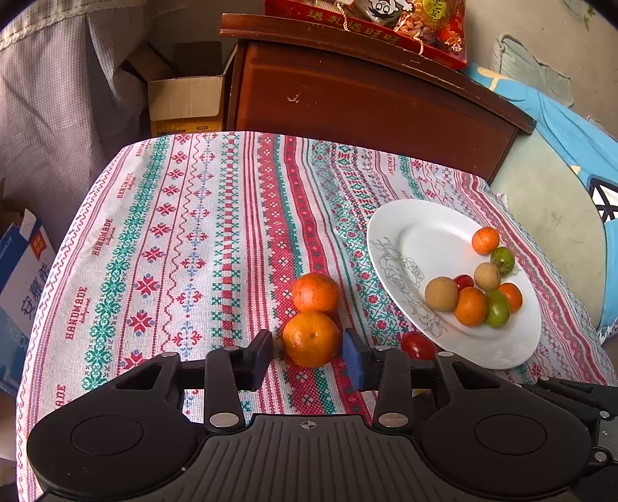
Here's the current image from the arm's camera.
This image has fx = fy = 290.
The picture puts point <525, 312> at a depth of 23 cm.
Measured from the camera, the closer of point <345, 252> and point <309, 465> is point <309, 465>.
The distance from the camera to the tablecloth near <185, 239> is 21 cm.
